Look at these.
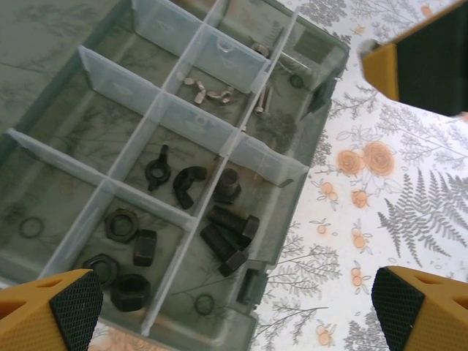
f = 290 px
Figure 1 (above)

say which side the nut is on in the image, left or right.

left

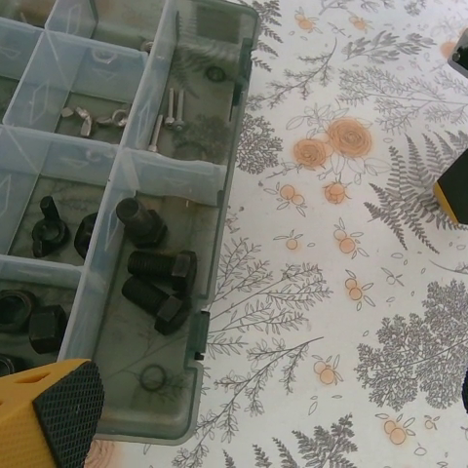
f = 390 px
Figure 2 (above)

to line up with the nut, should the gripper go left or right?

left

